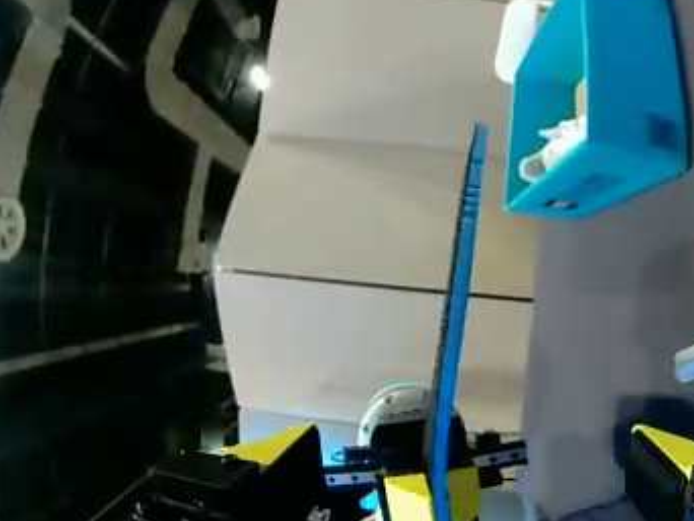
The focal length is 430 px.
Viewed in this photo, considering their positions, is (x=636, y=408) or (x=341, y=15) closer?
(x=636, y=408)

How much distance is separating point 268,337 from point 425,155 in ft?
3.695

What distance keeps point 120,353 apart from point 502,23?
4.633 metres

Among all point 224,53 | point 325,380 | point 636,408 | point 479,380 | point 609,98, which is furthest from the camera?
point 224,53

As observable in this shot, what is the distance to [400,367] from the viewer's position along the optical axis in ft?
6.115

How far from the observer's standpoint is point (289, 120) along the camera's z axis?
2091 millimetres

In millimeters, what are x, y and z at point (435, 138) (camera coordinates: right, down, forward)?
(408, -595, 1994)

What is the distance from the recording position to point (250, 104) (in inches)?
198.33

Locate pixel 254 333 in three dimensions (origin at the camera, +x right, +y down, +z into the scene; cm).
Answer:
(-43.7, 32.4, 193.2)

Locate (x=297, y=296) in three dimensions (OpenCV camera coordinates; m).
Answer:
(-0.214, 0.151, 1.809)

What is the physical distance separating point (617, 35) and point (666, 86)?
8.8 cm

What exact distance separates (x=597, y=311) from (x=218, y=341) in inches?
212.03

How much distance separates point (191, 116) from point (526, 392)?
198.32 inches

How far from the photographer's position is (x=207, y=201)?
5.421 m

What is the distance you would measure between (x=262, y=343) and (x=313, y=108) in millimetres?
1144

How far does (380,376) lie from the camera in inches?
74.96

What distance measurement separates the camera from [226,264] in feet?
5.968

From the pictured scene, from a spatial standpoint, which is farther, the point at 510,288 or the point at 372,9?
the point at 372,9

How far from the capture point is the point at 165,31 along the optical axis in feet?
12.760

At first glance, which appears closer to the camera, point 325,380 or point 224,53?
point 325,380

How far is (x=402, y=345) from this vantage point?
181.0cm

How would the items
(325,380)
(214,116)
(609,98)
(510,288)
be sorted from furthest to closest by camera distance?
(214,116)
(325,380)
(510,288)
(609,98)

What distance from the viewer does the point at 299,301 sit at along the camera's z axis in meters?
1.815
